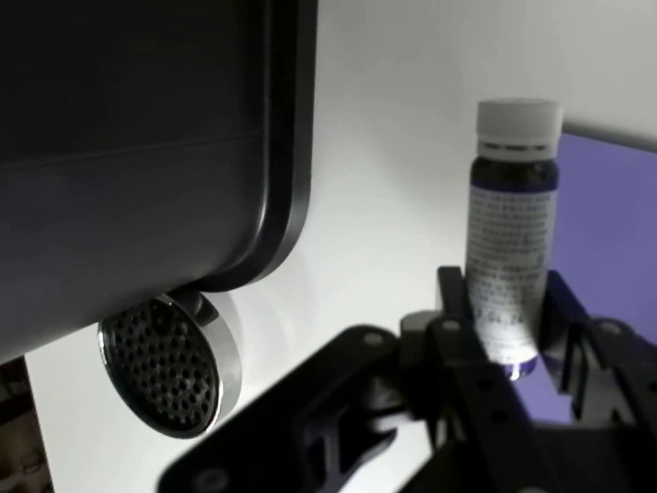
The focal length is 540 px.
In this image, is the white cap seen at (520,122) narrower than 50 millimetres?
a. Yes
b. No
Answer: a. Yes
